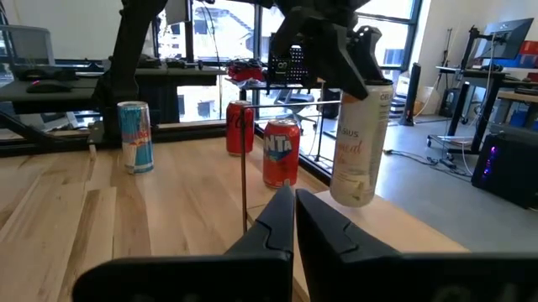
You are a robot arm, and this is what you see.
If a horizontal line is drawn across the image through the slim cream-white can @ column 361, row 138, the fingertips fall below it.
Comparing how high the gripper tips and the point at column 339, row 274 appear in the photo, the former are higher.
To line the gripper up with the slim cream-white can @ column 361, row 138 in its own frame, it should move 0.088 m right and 0.039 m down.
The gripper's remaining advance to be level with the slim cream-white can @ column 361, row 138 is 0.198 m.
